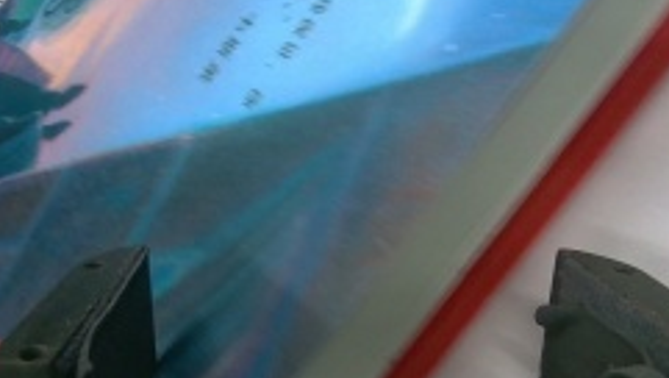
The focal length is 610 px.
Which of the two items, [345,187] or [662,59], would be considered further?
[662,59]

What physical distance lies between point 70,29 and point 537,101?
0.146 m

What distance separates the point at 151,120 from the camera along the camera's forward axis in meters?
0.137

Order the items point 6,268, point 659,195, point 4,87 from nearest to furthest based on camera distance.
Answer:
point 659,195
point 6,268
point 4,87

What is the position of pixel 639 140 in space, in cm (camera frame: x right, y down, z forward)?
(6.2, -1.0, 12.8)

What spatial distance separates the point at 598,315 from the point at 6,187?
0.148 meters

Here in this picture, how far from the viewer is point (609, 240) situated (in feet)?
0.397

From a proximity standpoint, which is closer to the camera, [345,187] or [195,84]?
[345,187]

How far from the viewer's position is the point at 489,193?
98 mm

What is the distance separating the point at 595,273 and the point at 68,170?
120 mm

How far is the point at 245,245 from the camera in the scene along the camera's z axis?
0.341ft

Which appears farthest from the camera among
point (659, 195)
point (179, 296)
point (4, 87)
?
point (4, 87)

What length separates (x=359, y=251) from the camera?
0.301 ft

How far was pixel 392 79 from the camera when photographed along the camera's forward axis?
10.4 centimetres

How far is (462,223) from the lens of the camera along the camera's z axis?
96 millimetres

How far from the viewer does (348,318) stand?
0.088 meters

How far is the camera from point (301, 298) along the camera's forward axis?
0.093m

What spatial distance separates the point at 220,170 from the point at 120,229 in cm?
2.7

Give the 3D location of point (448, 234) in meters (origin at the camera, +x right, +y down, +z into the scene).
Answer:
(0.017, 0.007, 0.095)

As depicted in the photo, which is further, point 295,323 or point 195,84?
point 195,84

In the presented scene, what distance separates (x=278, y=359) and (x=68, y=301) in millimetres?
32

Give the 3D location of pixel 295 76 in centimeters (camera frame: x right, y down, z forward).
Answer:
(-0.8, -2.1, 11.7)
